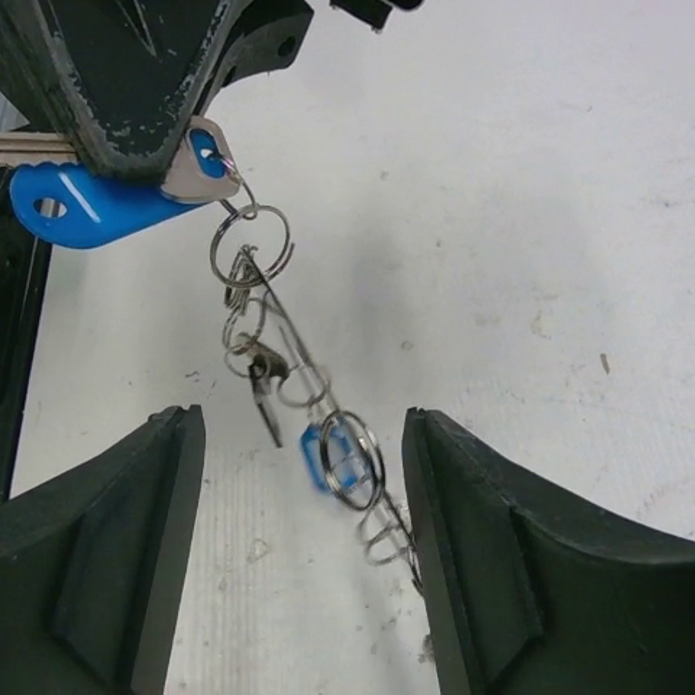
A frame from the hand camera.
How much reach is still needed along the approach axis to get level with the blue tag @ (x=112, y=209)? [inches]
Approx. 0.6 inches.
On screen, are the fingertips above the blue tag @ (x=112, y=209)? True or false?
False.
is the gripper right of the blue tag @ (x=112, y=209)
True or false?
True.
